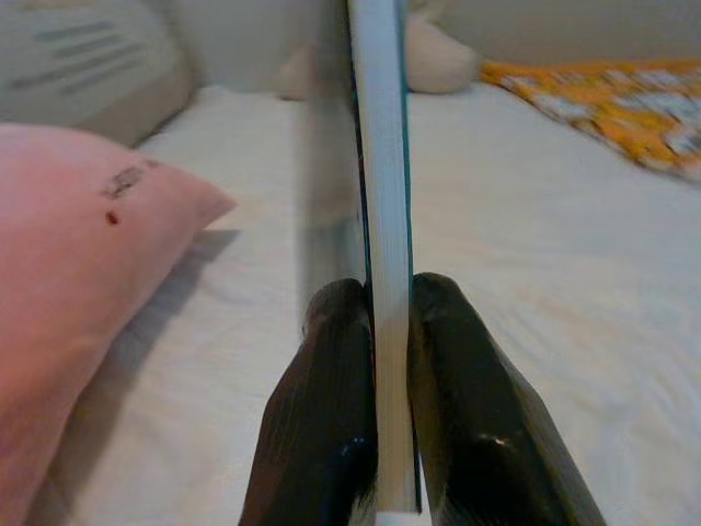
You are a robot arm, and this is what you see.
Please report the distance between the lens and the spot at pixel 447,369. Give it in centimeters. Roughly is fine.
7 cm
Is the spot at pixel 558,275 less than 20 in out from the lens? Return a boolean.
True
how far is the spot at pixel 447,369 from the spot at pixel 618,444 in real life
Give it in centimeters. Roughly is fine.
26 cm
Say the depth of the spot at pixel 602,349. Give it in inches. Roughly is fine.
13 in
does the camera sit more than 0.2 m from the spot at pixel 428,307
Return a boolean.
False
